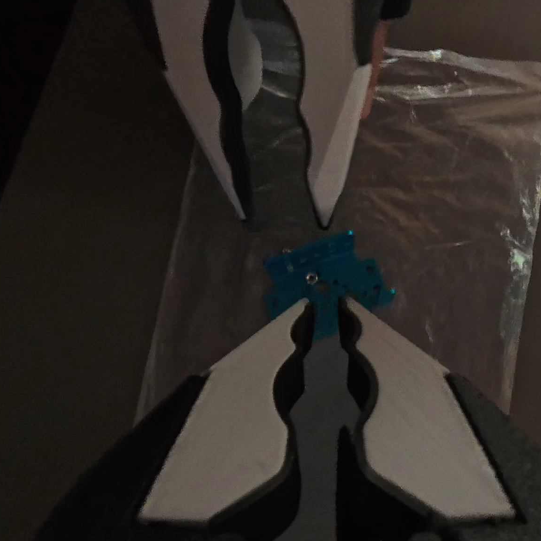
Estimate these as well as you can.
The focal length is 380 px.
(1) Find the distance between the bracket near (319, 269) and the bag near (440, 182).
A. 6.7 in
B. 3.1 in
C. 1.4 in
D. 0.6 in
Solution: B
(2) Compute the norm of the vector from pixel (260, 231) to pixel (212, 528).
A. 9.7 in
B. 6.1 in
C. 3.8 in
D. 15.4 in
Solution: B
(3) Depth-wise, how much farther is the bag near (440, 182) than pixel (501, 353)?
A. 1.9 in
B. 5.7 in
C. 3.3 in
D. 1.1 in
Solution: D
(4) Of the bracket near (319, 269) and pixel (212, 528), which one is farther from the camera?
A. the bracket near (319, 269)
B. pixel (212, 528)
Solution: A
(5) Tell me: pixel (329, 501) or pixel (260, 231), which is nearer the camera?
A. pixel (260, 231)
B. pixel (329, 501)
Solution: B
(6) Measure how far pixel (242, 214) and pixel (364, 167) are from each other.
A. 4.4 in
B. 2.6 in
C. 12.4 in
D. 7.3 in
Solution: B
